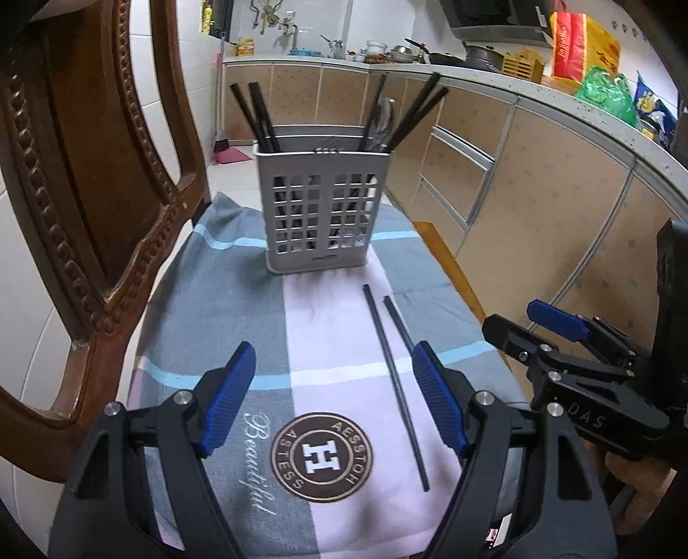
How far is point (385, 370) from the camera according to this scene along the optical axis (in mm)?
244

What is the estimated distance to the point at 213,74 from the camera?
4.108ft

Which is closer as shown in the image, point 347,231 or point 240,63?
point 347,231

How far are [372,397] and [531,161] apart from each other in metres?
0.687

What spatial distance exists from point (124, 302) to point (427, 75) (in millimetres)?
1346

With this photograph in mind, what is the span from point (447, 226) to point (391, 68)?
44.62 inches

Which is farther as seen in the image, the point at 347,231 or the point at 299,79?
the point at 299,79

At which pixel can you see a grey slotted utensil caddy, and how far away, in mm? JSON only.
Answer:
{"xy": [320, 215], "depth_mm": 289}

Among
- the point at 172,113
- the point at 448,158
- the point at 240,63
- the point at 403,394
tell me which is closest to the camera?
the point at 403,394

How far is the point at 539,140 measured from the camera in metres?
0.445

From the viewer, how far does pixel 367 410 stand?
213 mm

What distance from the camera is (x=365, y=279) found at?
0.336m

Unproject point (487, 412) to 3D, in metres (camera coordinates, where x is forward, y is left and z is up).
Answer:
(0.063, -0.048, -0.042)

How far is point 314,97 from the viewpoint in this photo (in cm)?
176.2

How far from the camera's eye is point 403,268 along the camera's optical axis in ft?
1.150

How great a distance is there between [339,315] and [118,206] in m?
0.252

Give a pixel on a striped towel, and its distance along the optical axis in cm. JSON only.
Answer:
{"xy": [241, 301], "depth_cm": 29.3}

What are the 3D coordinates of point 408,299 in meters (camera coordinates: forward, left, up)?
(0.313, -0.092, -0.028)

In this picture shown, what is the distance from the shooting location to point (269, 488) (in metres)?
0.154
